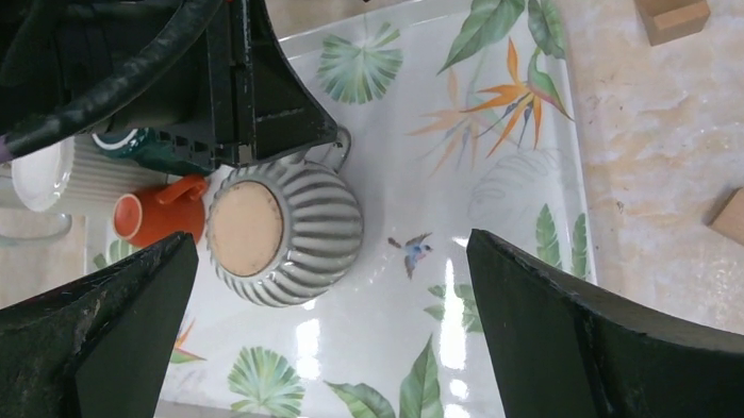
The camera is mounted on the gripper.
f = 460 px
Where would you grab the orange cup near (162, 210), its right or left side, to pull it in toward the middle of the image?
Right
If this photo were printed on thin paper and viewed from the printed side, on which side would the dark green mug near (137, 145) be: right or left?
Left
